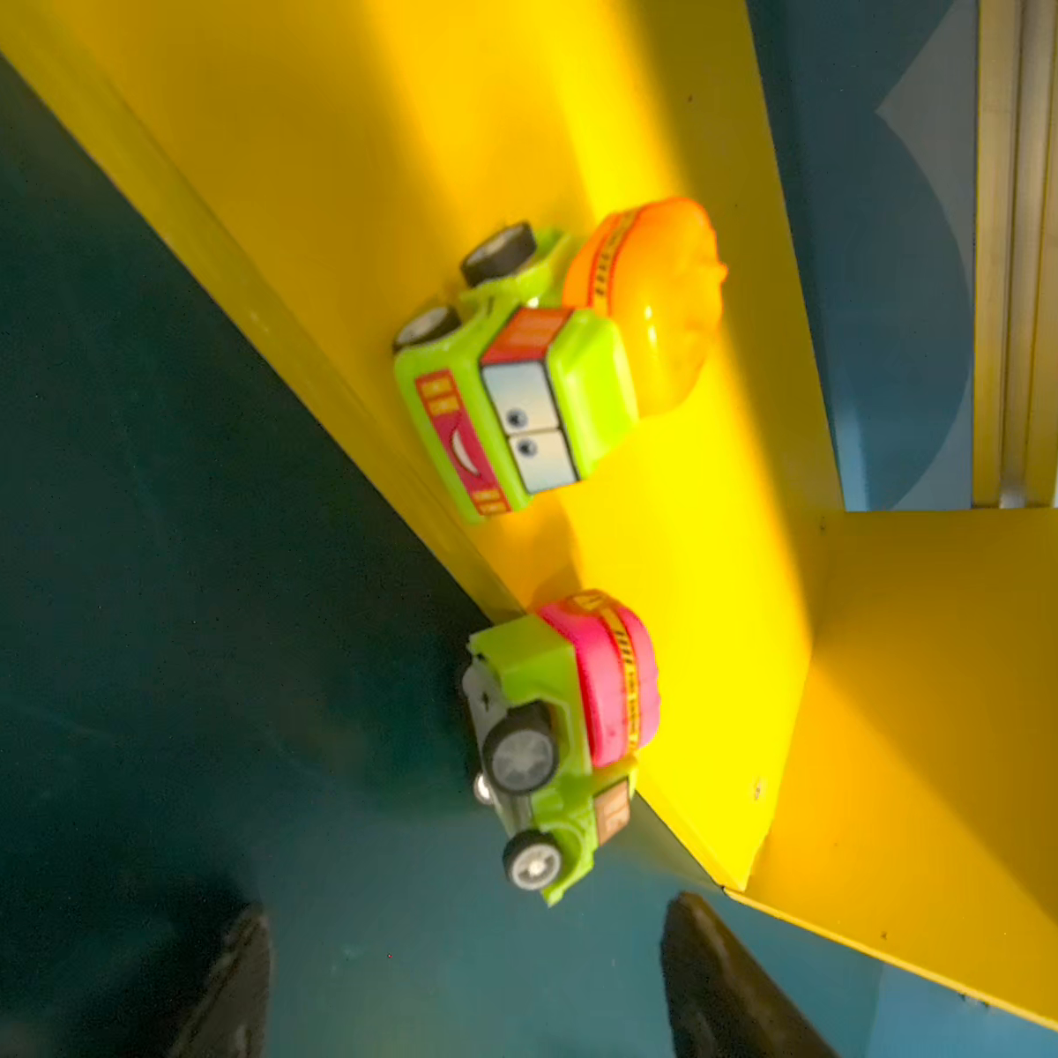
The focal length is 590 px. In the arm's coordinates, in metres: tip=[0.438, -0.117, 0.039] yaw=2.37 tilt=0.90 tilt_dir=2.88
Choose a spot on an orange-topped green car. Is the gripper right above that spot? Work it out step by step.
Orange-topped green car: pixel (568, 346)
Going straight down, the gripper lands at: (371, 856)
Gap right in the picture ~ -0.001 m
Gap up in the picture ~ 0.079 m
Picture right, in the arm's axes = (cos(yaw), sin(yaw)) = (cos(2.37), sin(2.37)) = (-0.717, 0.697)
Picture up, in the arm's axes = (-sin(yaw), cos(yaw)) = (-0.697, -0.717)
Move = gap right * picture right + gap up * picture up = -0.001 * (-0.717, 0.697) + 0.079 * (-0.697, -0.717) = (-0.054, -0.057) m
Goal = tip + move = (0.438, -0.117) + (-0.054, -0.057) = (0.384, -0.174) m
Distance to move = sqrt((-0.054)**2 + (-0.057)**2) = 0.079 m
Lined up (within 0.02 m)? 0.079 >= 0.02, so no
